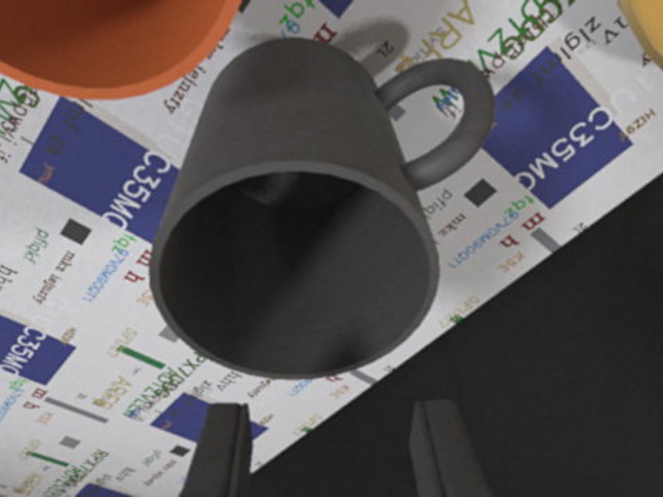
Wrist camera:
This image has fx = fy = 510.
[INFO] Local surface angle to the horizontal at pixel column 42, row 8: 83°
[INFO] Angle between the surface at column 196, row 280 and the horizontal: 90°
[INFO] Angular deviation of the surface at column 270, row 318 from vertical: 0°
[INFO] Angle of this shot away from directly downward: 38°
